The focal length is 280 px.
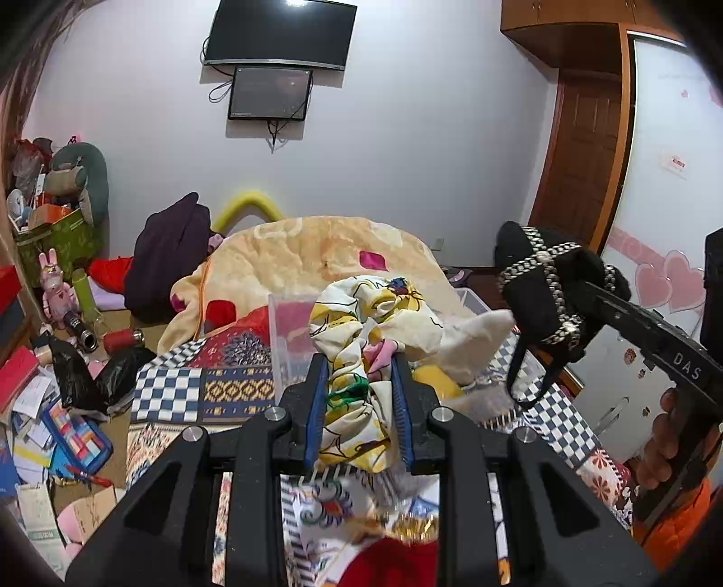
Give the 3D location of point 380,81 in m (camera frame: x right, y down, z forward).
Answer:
(0.101, -1.177, 1.224)

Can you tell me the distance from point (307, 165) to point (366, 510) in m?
1.519

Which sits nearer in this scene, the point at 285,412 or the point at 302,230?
the point at 285,412

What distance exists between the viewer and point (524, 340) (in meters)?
0.157

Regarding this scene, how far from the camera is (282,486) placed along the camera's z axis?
0.595ft

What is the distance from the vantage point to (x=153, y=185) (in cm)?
110.8

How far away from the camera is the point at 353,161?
1451mm

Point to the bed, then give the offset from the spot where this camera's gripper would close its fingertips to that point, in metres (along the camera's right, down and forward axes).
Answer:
(316, 252), offset (-0.127, -0.144, 0.641)

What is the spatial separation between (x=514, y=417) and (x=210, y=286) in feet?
2.163

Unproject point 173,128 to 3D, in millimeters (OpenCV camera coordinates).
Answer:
(-979, -848, 1002)

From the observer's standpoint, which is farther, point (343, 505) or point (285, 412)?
point (343, 505)

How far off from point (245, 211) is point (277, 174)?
0.864 feet

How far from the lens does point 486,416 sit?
0.836 ft

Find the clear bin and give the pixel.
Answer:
(288, 334)

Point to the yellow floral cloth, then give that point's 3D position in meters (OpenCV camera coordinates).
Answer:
(370, 325), at (0.004, 0.015, 0.126)

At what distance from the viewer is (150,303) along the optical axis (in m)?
0.595

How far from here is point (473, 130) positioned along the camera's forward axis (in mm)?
1546

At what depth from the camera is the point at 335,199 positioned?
1542mm

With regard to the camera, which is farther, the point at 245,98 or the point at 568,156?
the point at 568,156

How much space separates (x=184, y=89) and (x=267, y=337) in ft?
4.690
